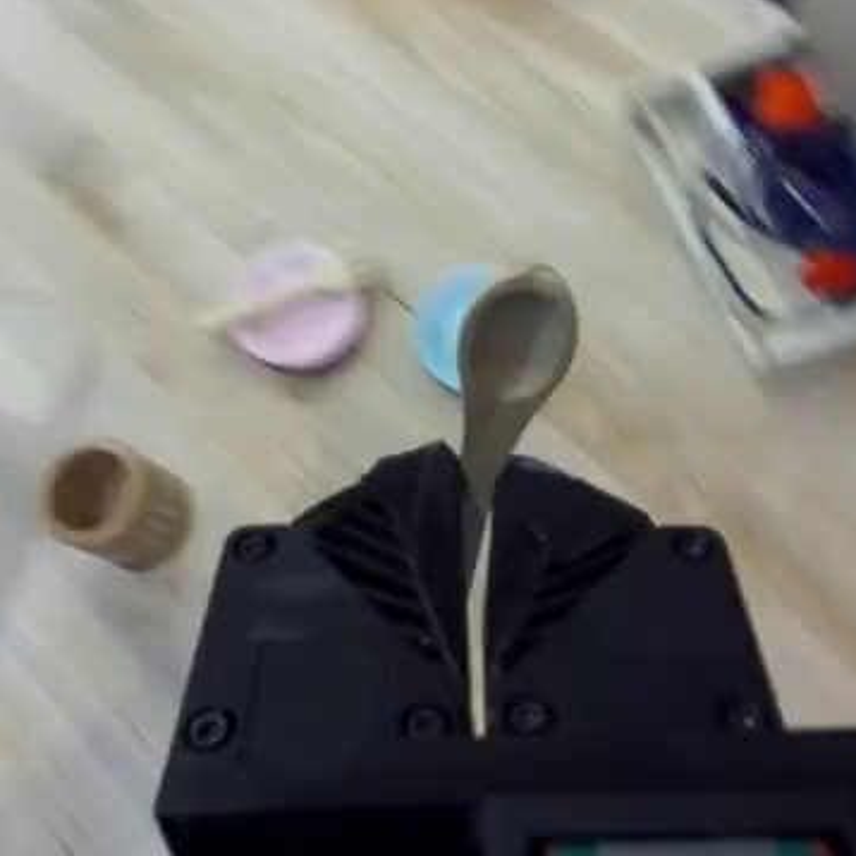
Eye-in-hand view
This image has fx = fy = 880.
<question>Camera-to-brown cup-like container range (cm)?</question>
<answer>about 49.4 centimeters</answer>
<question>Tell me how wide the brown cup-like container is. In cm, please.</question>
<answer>about 5.5 centimeters</answer>
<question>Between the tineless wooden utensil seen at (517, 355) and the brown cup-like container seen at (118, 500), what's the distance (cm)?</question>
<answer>about 37.5 centimeters</answer>
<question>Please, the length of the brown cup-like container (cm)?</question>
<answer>about 8.0 centimeters</answer>
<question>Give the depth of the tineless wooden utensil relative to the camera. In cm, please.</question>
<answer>about 18.8 centimeters</answer>
